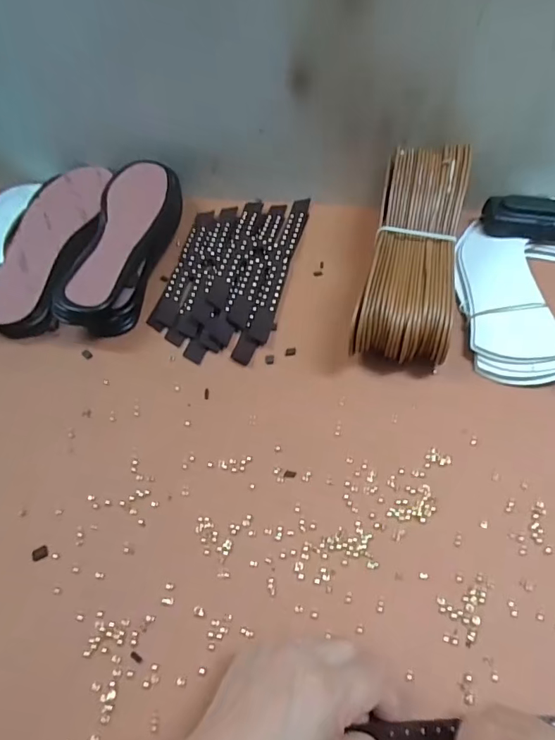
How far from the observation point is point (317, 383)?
0.41m

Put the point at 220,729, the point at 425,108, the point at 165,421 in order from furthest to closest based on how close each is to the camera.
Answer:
the point at 425,108, the point at 165,421, the point at 220,729

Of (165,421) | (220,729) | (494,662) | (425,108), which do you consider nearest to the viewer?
(220,729)

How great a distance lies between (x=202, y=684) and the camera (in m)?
0.28

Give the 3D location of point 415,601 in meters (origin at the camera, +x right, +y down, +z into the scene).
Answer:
(0.091, 0.152, 0.304)

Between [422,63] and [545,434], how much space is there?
1.178ft

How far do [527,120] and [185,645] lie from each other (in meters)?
0.54

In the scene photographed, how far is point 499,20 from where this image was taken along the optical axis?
40.6 cm

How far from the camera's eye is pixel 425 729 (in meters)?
0.26

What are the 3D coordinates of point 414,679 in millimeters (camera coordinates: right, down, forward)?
(82, 186, 278)

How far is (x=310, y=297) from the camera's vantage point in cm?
46.0

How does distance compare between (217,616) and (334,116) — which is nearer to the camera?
(217,616)

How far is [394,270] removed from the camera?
0.41 metres

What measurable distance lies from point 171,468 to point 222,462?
3.9 centimetres

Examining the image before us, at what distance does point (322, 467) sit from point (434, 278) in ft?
0.62

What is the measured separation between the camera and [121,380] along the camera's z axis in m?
0.41

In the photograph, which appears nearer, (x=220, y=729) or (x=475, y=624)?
(x=220, y=729)

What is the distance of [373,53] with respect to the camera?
1.442 feet

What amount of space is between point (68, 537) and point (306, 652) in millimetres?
183

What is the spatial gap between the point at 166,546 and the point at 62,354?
0.20 m

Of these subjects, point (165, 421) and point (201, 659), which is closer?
point (201, 659)

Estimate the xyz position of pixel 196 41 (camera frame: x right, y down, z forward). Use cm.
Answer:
(-10.7, -43.7, 61.5)

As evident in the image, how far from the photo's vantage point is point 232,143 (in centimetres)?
66.6
